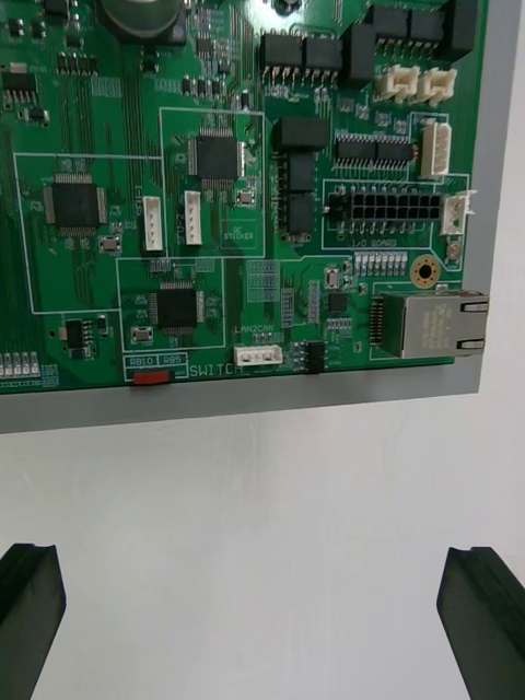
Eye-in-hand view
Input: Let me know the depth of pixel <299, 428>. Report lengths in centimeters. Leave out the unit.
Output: 26.5
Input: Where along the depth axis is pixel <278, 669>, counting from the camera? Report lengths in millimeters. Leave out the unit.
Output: 293
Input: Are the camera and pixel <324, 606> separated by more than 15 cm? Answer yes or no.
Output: yes
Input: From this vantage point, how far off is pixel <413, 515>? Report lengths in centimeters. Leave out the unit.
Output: 29.7
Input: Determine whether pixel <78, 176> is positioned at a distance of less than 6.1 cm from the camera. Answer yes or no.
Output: no
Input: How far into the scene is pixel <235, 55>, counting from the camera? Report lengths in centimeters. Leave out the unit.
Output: 10.0
